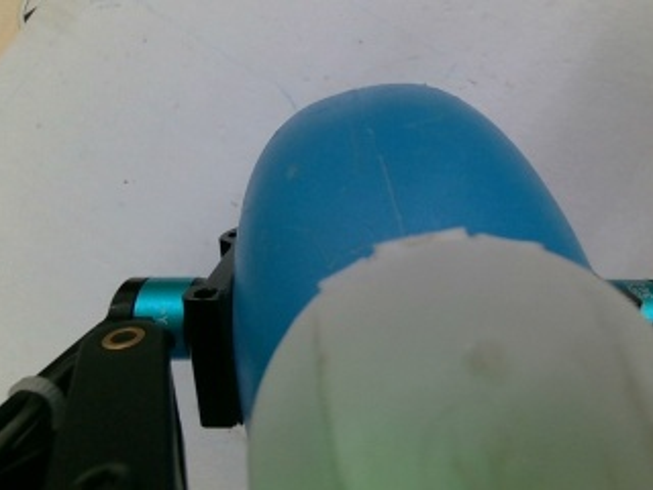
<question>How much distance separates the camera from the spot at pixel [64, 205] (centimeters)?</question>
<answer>28.6</answer>
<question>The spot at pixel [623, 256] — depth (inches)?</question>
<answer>9.5</answer>
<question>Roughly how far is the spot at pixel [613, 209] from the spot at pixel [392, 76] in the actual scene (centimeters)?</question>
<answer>15.2</answer>
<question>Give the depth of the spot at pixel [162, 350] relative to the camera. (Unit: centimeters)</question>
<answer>8.2</answer>
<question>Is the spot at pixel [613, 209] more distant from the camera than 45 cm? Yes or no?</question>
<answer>no</answer>
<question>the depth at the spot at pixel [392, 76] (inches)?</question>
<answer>10.6</answer>
